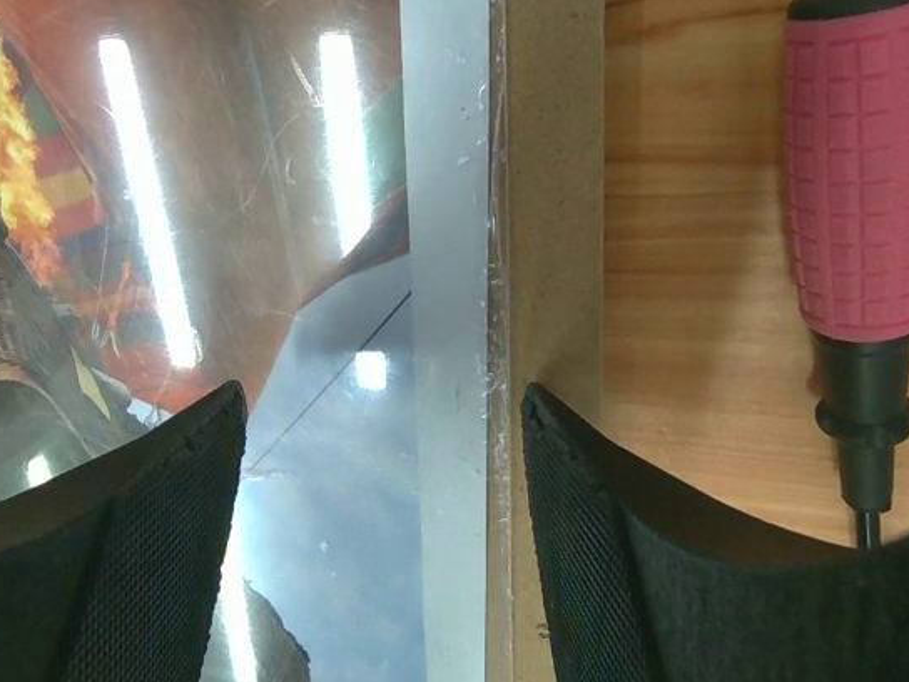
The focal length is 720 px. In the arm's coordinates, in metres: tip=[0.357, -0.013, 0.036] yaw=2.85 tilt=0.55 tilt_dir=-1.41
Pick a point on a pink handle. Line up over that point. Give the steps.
Pink handle: pixel (868, 66)
Where the gripper would land: (396, 375)
Gap right in the picture ≈ 0.073 m
Gap up in the picture ≈ 0.068 m
Picture right, in the arm's axes = (cos(yaw), sin(yaw)) = (cos(2.85), sin(2.85)) = (-0.958, 0.287)
Picture up, in the arm's axes = (-sin(yaw), cos(yaw)) = (-0.287, -0.958)
Move = gap right × picture right + gap up × picture up = 0.073 × (-0.958, 0.287) + 0.068 × (-0.287, -0.958) = (-0.089, -0.044) m
Target = tip + move = (0.357, -0.013) + (-0.089, -0.044) = (0.268, -0.057) m
Distance to move = √((-0.089)² + (-0.044)²) = 0.099 m
Already lined up (within 0.02 m)? 0.099 ≥ 0.02, so no
